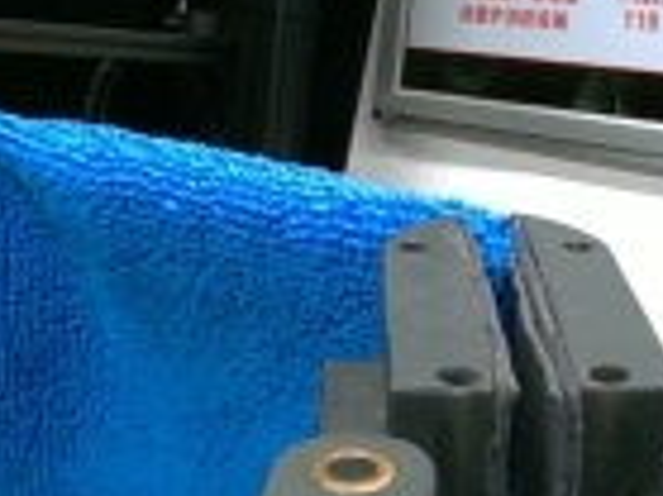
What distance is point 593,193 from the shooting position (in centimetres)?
147.6

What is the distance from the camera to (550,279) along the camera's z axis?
9.7 centimetres

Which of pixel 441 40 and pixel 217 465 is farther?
pixel 441 40

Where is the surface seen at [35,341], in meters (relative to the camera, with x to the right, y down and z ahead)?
(-0.052, 0.016, 0.187)

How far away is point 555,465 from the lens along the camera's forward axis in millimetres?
80

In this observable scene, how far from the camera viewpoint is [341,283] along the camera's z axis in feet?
0.428

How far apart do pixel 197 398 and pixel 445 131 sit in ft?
4.974

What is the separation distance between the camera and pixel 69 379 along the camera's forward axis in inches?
7.27

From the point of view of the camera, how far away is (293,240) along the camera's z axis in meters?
0.135

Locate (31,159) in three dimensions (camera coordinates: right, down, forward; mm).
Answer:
(-51, -15, 180)

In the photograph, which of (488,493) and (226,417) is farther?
(226,417)

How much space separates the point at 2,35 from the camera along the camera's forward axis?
126.9 centimetres

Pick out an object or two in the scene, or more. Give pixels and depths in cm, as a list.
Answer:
- towel (97, 383): 18.1 cm

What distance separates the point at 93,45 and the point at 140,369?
1.253m

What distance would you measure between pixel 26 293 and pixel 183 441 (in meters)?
0.044

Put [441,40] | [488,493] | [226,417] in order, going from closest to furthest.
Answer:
[488,493], [226,417], [441,40]

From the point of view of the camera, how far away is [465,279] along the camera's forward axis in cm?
9.8

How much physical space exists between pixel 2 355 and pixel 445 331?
12.5 cm
